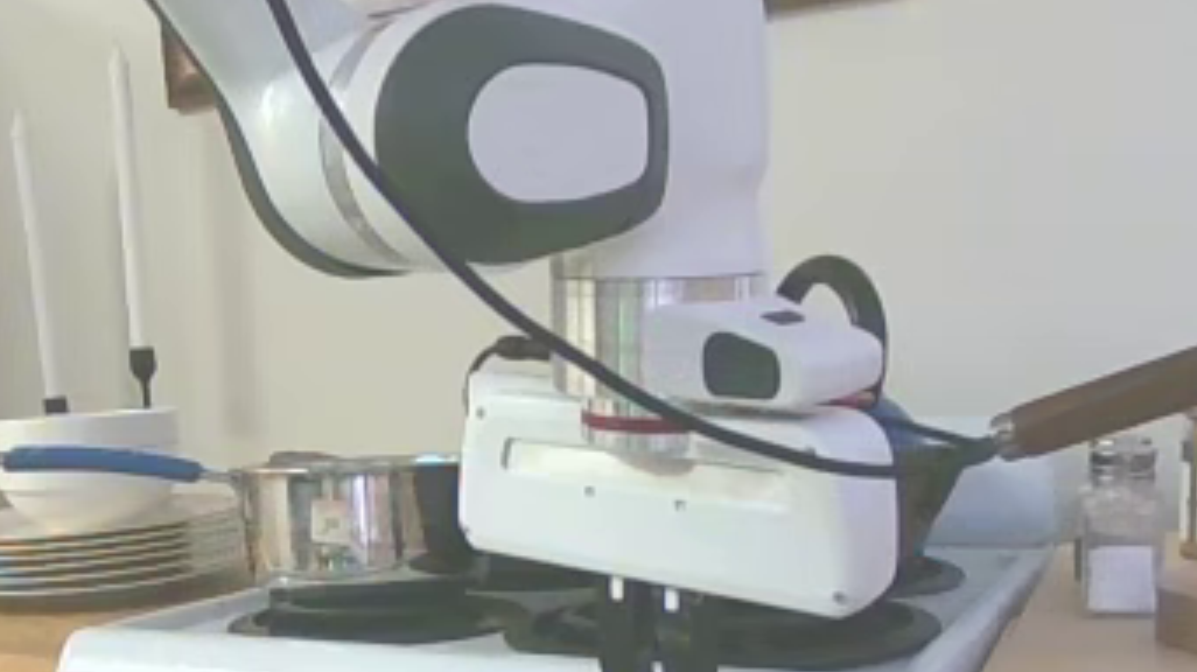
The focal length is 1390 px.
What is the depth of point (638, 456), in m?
0.561
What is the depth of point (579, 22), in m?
0.473
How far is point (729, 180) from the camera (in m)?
0.513
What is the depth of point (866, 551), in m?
0.506
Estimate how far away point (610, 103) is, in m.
0.467
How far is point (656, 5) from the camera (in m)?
0.489
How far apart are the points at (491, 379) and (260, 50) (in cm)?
17.1
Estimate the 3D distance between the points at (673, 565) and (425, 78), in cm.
21.5
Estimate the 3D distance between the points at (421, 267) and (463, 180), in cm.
5.0
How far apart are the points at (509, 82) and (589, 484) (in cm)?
18.3
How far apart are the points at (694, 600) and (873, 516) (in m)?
0.086
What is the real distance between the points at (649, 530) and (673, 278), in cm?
10.5
